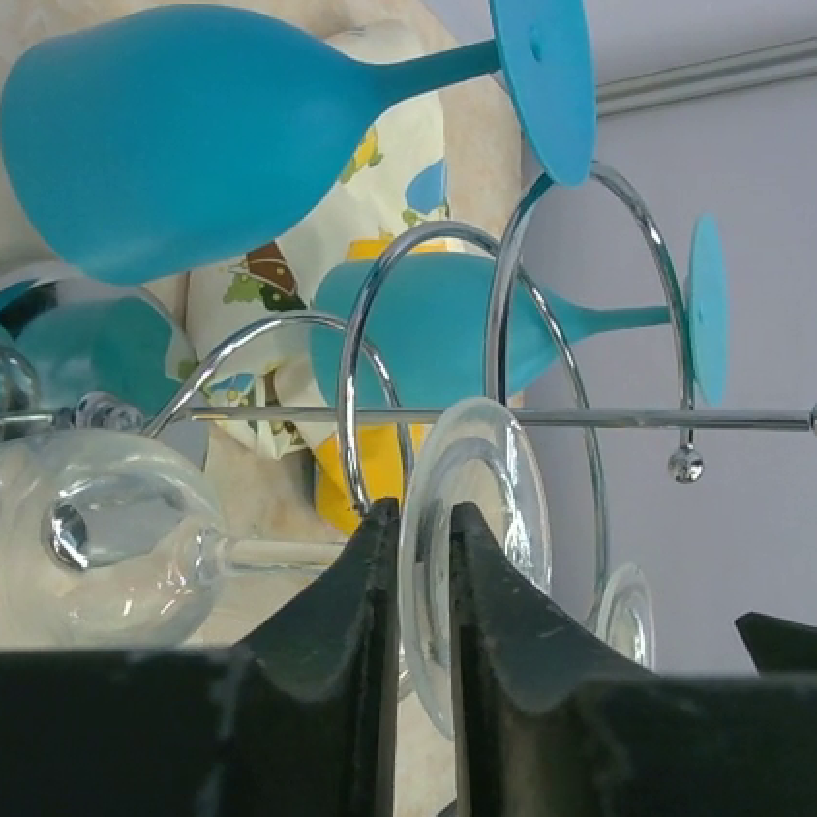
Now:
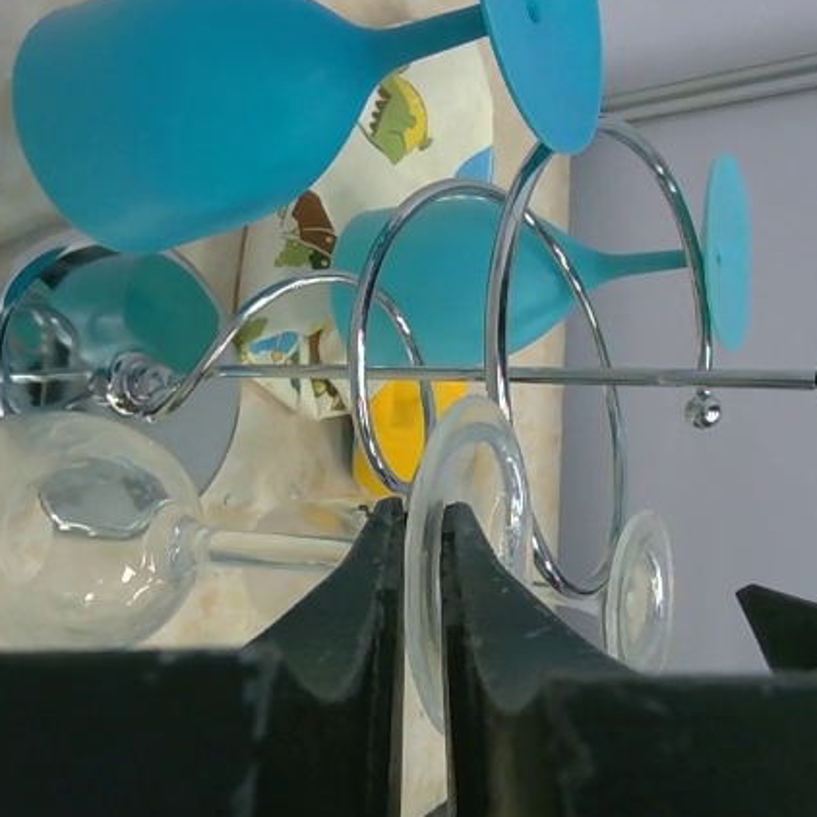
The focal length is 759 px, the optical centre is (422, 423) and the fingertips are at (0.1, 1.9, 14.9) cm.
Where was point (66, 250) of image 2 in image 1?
[37, 283]
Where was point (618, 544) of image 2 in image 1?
[604, 592]
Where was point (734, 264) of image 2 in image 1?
[715, 322]
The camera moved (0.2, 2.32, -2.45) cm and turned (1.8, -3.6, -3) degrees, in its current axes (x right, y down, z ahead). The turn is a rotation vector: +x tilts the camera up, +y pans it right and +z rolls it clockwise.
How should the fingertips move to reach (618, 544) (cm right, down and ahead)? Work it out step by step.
Same point in image 1: (604, 592)
Lens distortion: small
Corrected for the turn = (604, 592) rotated by (-1.8, 3.6, 3) degrees = (647, 631)
Parallax in y = 631 − 544 = 87 px
Pixels from centre = 631 − 423 = 208 px
Depth = (focal length × move down − pixels from centre × move ahead) / parallax = (759 × 2.32 − 208 × (-2.45)) / 87 = (1760.88 − (-509.6)) / 87 = 2270.48 / 87 = 26.1 cm
Right of the camera = (x − centre x) × depth / focal length = (618 − 422) × 26.1 / 759 = 6.7 cm
Down from the camera = (y − centre y) × depth / focal length = (544 − 423) × 26.1 / 759 = 4.2 cm
From the fingertips = (right, down, depth) − fingertips = (6.7, 4.2, 26.1) − (0.1, 1.9, 14.9) = (6.6, 2.3, 11.2) cm
Would the fingertips close on that exact spot? no
